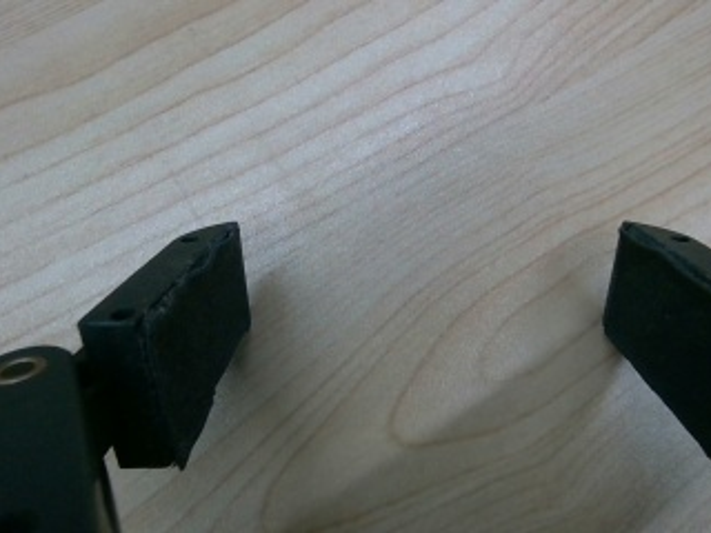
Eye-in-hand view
Q: How far into the scene is the spot at pixel 596,327, counting from the camera?
A: about 10.0 centimeters
Q: Could you check which is nearer to the camera, the spot at pixel 689,458 or the spot at pixel 612,49?
A: the spot at pixel 689,458
Q: How far off is the spot at pixel 183,265 from whoever took this picture?
A: about 7.5 centimeters
